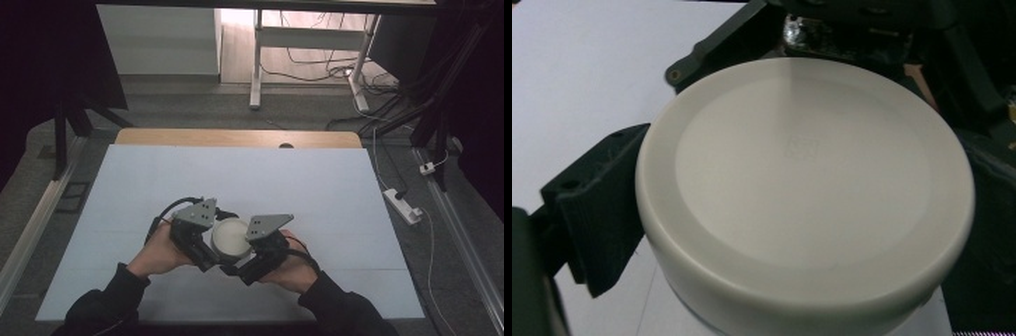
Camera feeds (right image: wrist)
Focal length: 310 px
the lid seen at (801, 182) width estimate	80 millimeters
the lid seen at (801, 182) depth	73 millimeters
